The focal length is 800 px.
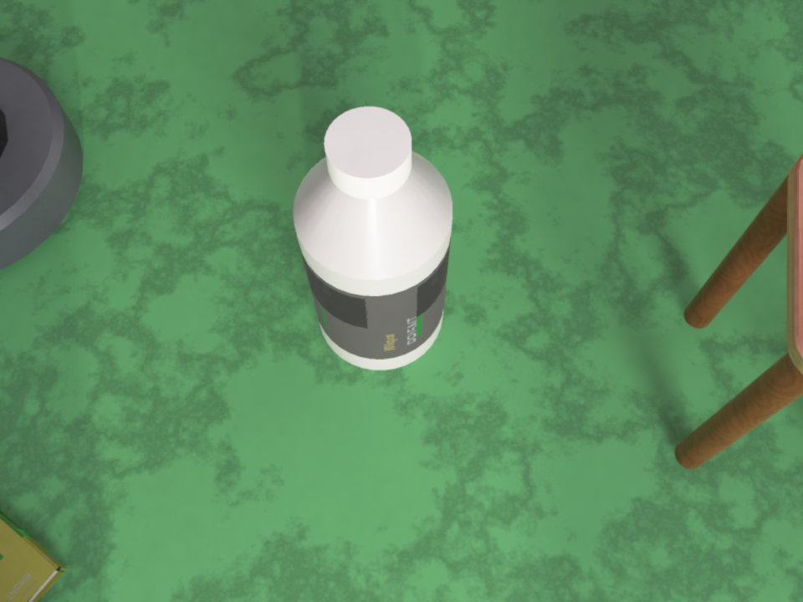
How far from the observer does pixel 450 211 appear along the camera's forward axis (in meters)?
0.311

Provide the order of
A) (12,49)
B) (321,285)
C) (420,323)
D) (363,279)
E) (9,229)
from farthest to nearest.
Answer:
(12,49)
(9,229)
(420,323)
(321,285)
(363,279)

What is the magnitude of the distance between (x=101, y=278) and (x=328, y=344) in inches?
4.90

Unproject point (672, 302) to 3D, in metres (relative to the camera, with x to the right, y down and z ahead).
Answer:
(0.137, 0.001, 0.404)

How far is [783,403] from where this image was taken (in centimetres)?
27.8

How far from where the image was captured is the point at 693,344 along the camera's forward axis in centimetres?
39.5

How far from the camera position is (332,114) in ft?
1.493

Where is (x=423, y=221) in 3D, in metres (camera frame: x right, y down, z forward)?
(0.008, -0.030, 0.297)

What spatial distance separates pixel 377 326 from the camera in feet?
1.117

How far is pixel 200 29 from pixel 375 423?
10.57 inches

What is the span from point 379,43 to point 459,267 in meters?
0.157

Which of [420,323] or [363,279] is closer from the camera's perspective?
[363,279]

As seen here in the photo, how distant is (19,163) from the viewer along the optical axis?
40.1cm

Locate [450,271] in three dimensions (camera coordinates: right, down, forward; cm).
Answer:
(2.5, -1.5, 41.3)

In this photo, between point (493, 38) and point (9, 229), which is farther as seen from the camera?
point (493, 38)

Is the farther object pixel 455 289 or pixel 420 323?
pixel 455 289

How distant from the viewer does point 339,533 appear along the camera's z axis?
0.358m

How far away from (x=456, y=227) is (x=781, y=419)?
184mm

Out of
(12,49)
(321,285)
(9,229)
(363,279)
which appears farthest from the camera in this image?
(12,49)

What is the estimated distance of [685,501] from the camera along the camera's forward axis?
362mm

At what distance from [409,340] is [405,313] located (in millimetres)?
32

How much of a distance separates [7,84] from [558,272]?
1.004 ft

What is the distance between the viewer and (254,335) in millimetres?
398
